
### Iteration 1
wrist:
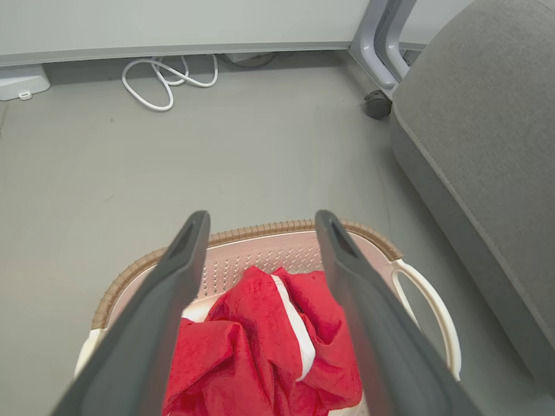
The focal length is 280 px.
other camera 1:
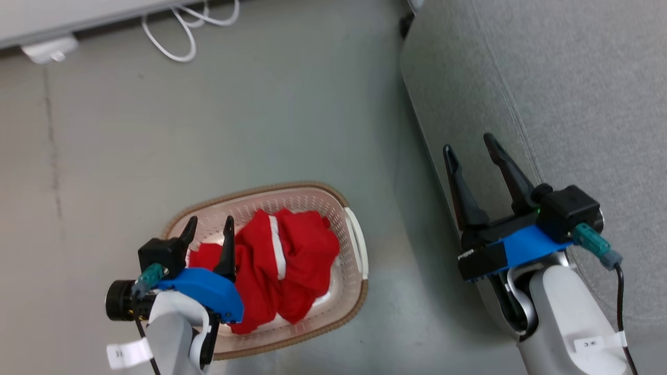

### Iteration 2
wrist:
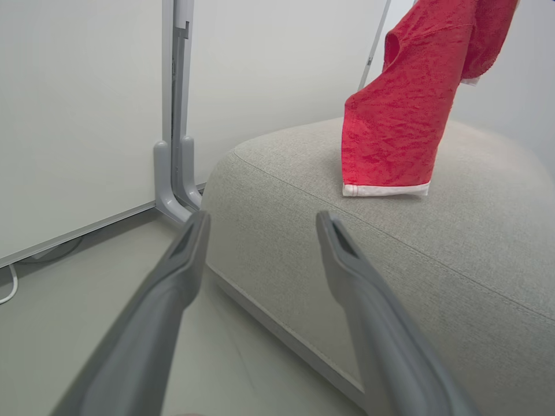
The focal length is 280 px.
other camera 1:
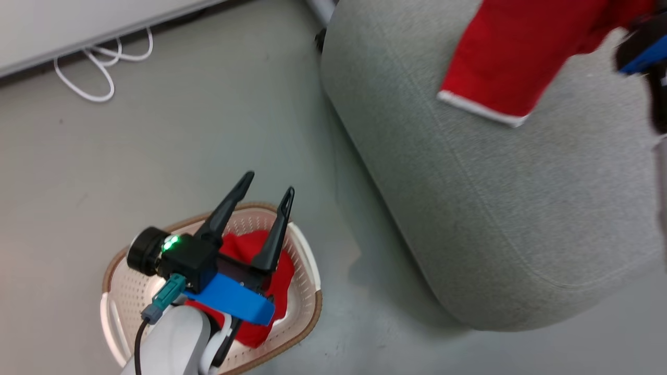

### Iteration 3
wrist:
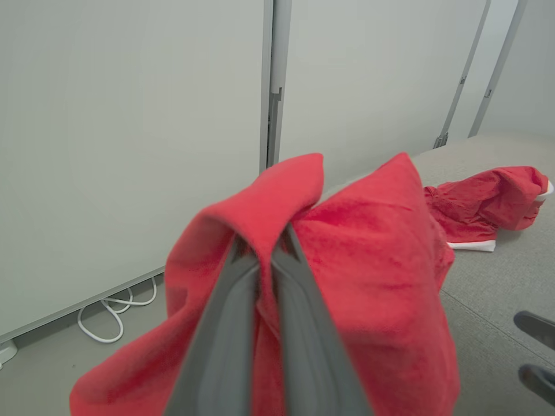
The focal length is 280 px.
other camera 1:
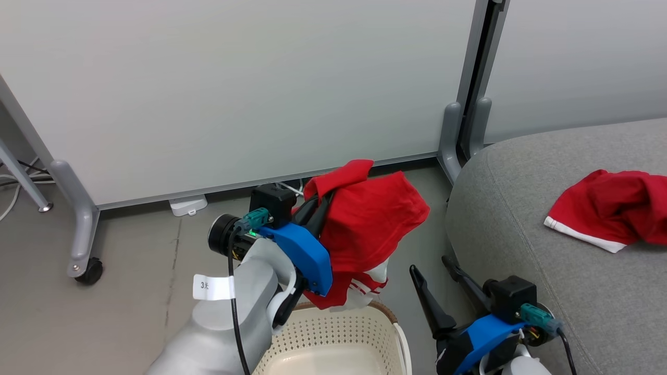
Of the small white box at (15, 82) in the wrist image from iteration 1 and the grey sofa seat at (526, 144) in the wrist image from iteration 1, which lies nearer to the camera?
The grey sofa seat.
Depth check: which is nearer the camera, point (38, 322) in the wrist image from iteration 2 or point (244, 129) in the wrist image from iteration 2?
Point (38, 322) in the wrist image from iteration 2.
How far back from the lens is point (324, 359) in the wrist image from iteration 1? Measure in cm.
~26 cm.
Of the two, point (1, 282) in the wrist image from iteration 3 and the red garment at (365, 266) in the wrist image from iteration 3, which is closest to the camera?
The red garment at (365, 266) in the wrist image from iteration 3.
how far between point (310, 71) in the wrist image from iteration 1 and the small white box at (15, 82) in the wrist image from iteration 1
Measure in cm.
~61 cm.
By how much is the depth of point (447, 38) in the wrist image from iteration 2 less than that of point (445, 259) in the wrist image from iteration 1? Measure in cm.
20 cm.
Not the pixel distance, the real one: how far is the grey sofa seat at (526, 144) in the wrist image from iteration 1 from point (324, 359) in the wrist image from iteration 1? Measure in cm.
~32 cm.
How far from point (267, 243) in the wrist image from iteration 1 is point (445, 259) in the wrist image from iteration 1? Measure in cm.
~37 cm.
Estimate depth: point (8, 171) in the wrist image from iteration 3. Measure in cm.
~45 cm.
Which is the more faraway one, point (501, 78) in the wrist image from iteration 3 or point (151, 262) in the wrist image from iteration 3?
Point (501, 78) in the wrist image from iteration 3.
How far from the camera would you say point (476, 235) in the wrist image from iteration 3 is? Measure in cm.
~43 cm.
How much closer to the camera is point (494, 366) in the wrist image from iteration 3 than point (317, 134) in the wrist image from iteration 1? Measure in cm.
25 cm.
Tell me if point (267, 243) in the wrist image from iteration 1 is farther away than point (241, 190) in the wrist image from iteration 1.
No.
